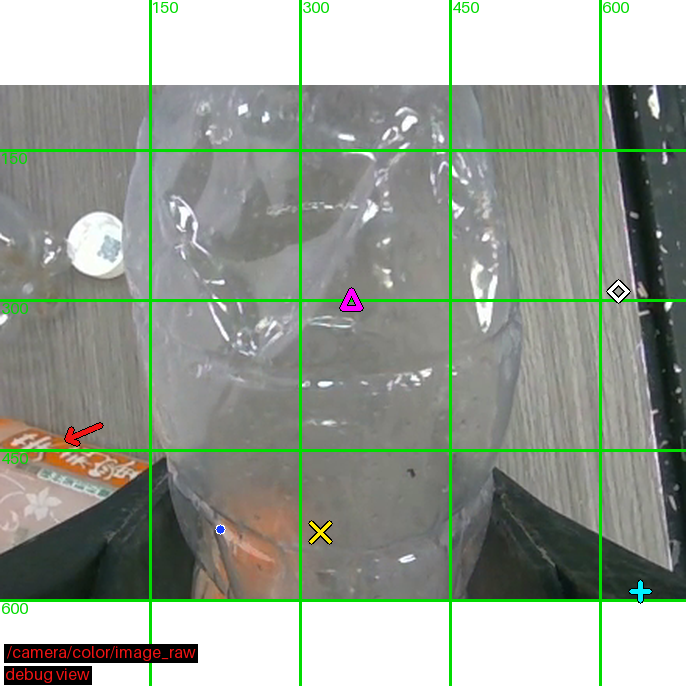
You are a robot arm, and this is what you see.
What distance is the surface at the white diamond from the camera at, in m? 0.293
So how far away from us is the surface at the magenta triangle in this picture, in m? 0.073
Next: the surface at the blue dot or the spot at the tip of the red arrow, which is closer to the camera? surface at the blue dot
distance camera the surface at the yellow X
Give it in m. 0.081
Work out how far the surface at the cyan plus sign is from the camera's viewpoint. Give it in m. 0.072
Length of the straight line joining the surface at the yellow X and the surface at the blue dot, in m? 0.014
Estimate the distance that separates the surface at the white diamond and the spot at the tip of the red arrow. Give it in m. 0.248
